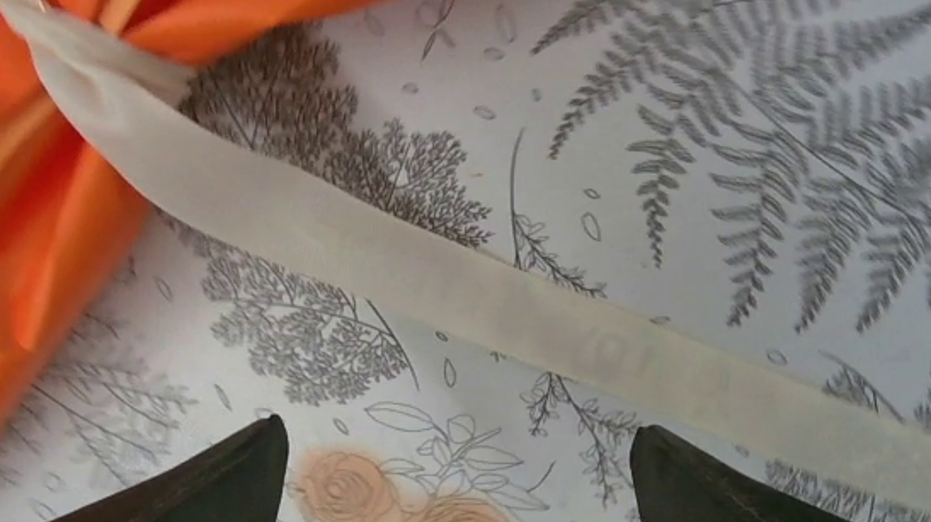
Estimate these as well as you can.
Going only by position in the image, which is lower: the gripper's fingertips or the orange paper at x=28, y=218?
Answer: the gripper's fingertips
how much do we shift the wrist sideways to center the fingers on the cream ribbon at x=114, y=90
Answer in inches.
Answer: left: 2.7 in
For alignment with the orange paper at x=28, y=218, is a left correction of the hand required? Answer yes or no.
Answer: yes
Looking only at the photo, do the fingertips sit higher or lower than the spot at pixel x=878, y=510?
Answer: higher
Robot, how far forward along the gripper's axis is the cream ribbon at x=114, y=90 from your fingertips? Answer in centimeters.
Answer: approx. 4.5 cm
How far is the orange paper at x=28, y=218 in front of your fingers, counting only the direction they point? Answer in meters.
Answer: approx. 0.036 m
